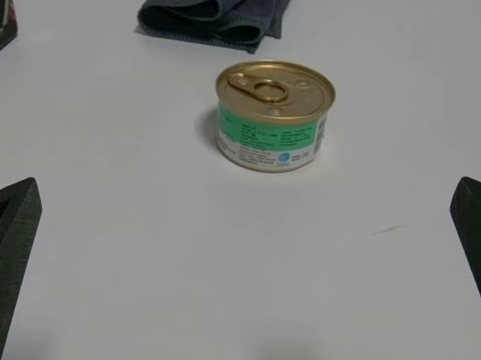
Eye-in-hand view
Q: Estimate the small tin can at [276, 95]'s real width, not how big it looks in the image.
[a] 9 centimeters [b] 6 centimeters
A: b
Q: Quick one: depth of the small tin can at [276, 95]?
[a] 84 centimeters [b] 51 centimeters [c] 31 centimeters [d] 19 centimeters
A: c
